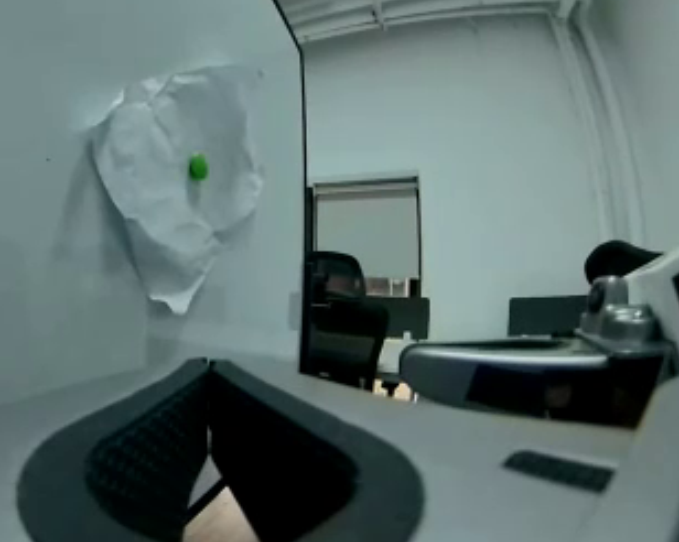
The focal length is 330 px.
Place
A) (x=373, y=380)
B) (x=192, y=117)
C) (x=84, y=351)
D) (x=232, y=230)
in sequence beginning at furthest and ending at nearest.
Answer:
(x=373, y=380), (x=232, y=230), (x=192, y=117), (x=84, y=351)

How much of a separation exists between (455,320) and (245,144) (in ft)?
6.710

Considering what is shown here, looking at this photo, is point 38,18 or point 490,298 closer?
point 38,18

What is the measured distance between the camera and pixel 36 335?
0.145 meters

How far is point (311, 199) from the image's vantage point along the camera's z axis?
2.465 meters

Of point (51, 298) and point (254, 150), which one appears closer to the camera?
point (51, 298)

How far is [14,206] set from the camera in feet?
0.397

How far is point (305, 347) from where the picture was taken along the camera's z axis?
82.2cm

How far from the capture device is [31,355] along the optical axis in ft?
0.469

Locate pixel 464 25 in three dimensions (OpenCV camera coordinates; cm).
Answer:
(105.0, -168.5, 214.5)

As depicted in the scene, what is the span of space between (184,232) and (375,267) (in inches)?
84.83

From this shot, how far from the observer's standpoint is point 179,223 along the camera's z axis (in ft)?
0.930

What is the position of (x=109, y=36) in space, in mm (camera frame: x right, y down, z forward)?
(-164, -180, 169)

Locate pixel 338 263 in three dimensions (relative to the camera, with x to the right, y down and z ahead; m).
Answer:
(-0.003, -0.032, 1.463)

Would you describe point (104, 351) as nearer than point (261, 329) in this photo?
Yes

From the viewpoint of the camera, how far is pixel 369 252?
242.0 centimetres

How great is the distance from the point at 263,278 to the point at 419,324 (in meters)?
1.663

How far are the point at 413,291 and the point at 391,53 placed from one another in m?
1.691

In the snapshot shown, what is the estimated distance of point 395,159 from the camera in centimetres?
228.1

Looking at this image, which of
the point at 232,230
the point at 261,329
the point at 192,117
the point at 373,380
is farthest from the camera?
the point at 373,380

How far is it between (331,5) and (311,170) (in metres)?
1.183

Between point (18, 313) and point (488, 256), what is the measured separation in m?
2.327

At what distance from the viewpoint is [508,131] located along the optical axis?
2.135 m
